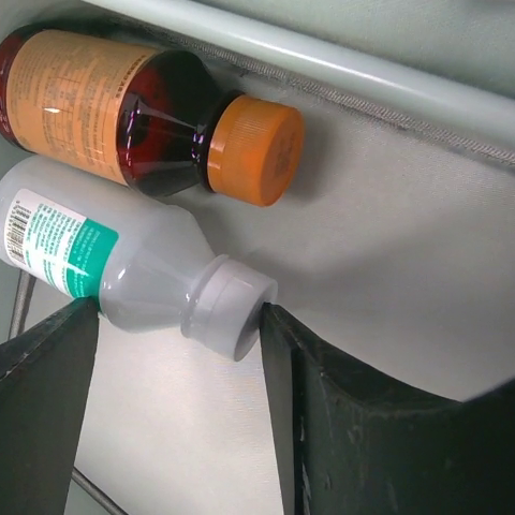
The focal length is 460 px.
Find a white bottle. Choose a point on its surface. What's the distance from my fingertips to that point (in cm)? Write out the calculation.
Where the fingertips would meet: at (177, 310), depth ≈ 14.9 cm
White bottle: at (114, 246), depth ≈ 13.7 cm
Ahead = object depth - fingertip depth = 13.7 - 14.9 = -1.2 cm
Right of the fingertips ≈ -1.8 cm
Down from the fingertips ≈ -2.1 cm
Straight-line distance = sqrt(ahead^2 + right^2 + down^2) = sqrt((-1.2)^2 + (-1.8)^2 + (-2.1)^2) = 3.0 cm
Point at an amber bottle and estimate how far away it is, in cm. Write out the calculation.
Location: (114, 106)
Opposite edges: (131, 186), (155, 49)
Size in pixels = sqrt((155 - 131)^2 + (186 - 49)^2) = 139 px
True size ≈ 3.8 cm
Distance = focal length * true size / size in pixels = 460 * 3.8 / 139 = 12.6 cm
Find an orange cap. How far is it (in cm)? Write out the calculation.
Location: (259, 133)
Opposite edges: (240, 198), (270, 102)
Size in pixels = sqrt((270 - 240)^2 + (198 - 102)^2) = 101 px
True size ≈ 2.5 cm
Distance = focal length * true size / size in pixels = 460 * 2.5 / 101 = 11.4 cm
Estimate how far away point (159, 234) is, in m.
0.137
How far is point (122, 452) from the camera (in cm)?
21.3
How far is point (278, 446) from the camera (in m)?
0.114
